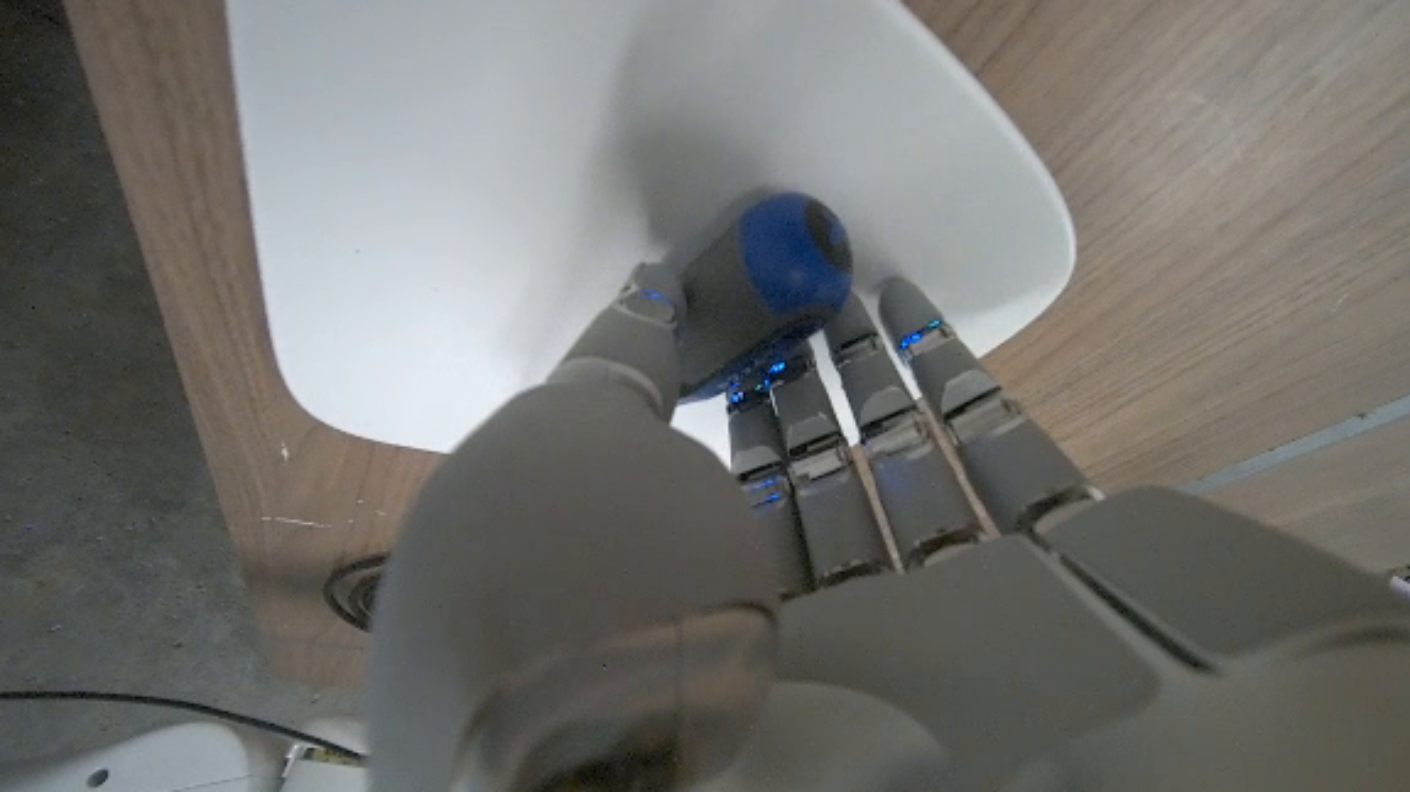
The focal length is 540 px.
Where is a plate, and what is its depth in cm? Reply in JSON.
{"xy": [506, 170], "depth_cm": 14.5}
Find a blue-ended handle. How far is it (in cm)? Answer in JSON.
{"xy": [783, 256], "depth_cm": 12.8}
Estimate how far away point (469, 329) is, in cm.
18.8
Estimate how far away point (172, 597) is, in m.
0.677
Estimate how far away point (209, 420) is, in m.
0.246
